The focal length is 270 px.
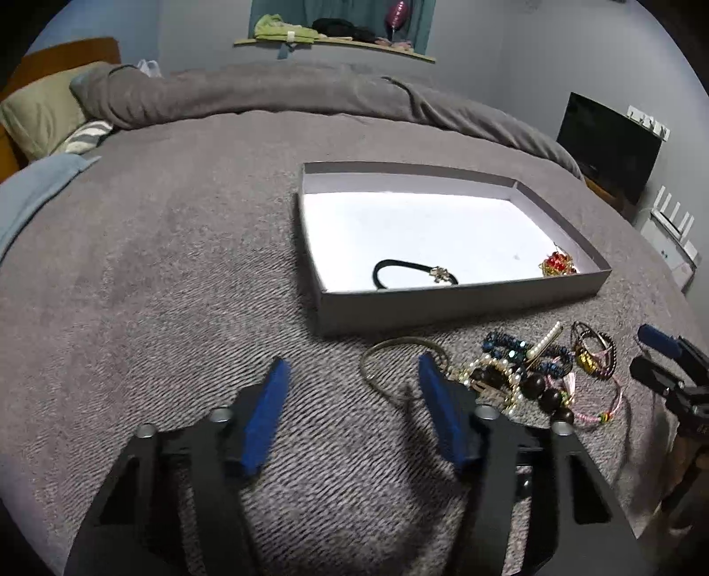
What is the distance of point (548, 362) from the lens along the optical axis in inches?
5.80

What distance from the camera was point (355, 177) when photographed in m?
0.273

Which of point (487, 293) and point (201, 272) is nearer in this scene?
point (487, 293)

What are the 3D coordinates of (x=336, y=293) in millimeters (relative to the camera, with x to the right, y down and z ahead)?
(-8, 0, 125)

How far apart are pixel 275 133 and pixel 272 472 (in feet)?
1.692

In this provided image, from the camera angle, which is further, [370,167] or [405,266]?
[370,167]

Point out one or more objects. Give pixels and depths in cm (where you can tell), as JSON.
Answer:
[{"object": "shallow grey box", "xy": [461, 305], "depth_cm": 15.0}, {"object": "thin wire bangle", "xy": [390, 354]}, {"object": "black hair tie", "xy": [399, 268]}, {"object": "grey bedspread", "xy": [177, 265], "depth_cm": 17.7}]

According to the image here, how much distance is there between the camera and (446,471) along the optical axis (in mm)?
97

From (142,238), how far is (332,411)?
23.0 centimetres

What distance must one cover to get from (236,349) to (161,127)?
2.395 ft

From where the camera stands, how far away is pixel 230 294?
164 mm

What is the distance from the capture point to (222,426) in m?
0.068

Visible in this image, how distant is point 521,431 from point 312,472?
0.261 ft

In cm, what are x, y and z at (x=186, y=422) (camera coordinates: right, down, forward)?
(-7.6, 5.9, 9.7)

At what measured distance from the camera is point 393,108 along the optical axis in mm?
609

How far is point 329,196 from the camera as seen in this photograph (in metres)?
0.272

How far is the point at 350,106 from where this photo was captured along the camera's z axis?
59.4 cm

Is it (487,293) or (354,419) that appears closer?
(354,419)
